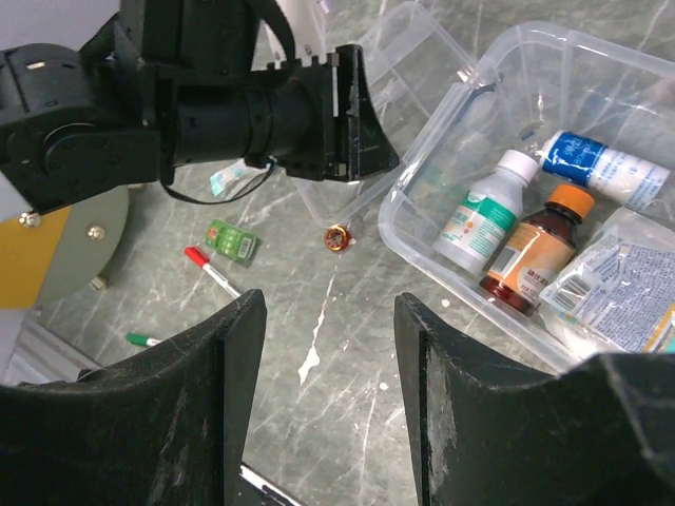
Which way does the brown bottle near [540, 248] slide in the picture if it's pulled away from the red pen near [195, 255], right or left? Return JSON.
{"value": "right"}

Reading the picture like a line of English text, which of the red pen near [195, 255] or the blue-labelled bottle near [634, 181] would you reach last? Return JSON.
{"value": "the blue-labelled bottle"}

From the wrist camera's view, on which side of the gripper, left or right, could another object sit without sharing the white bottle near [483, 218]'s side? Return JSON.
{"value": "left"}

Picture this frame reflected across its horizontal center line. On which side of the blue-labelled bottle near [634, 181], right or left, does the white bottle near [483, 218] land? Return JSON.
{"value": "left"}

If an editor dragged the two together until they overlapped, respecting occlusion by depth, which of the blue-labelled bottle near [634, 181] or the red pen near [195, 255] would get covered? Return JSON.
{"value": "the red pen"}

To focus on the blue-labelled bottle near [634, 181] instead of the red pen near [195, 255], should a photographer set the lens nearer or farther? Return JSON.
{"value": "nearer"}

